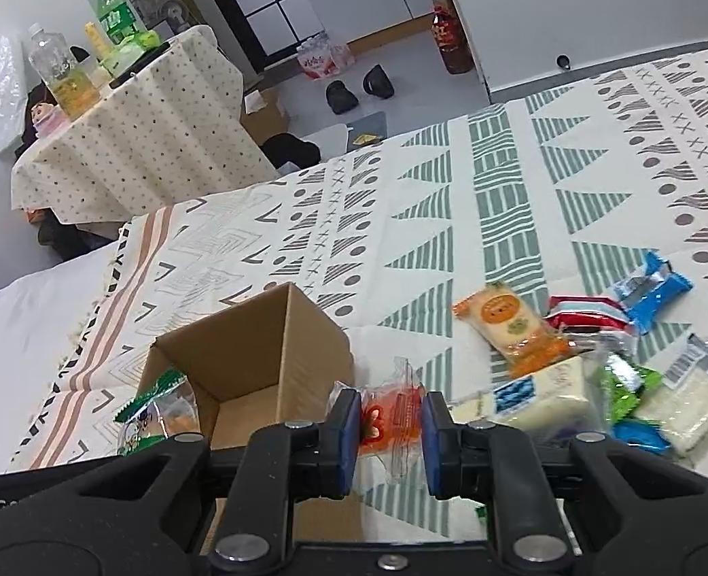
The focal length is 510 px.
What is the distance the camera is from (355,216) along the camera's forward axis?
23.99 inches

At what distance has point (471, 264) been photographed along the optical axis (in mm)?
465

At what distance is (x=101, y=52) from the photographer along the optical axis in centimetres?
114.3

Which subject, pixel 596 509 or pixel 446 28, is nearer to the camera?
pixel 596 509

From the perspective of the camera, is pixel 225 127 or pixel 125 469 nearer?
pixel 125 469

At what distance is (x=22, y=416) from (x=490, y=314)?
0.720 metres

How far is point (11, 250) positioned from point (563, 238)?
181.7 centimetres

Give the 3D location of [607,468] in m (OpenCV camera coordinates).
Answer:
(0.043, 0.031, 0.074)

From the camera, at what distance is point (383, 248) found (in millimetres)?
541

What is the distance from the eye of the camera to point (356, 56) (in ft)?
8.614

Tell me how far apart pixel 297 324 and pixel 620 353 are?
0.724 feet

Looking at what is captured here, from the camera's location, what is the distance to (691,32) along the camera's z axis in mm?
1239

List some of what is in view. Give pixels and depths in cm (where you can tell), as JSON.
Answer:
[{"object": "small orange-and-clear packet", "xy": [396, 417]}, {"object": "orange cracker pack", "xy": [515, 332], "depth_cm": 34.6}, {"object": "pale bar", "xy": [542, 400], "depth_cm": 27.4}, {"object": "blue wrapper", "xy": [654, 284], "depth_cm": 32.2}]

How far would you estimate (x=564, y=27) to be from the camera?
4.441 ft

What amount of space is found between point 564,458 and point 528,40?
1.643 metres

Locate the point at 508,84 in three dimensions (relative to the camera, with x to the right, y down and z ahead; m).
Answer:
(0.511, -0.683, 1.550)

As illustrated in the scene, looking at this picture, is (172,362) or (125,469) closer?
(125,469)

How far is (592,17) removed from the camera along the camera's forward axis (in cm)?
130.5
